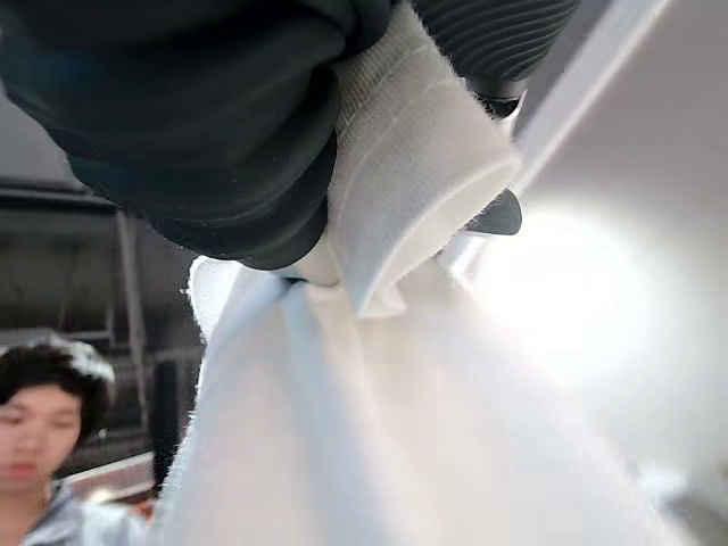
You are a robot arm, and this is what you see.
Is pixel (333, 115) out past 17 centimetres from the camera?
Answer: no
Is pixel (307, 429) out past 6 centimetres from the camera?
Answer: yes
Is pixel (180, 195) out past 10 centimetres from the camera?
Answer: no
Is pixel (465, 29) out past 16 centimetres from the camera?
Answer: no
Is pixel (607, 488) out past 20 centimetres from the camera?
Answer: no
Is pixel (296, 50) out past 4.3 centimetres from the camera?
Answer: yes
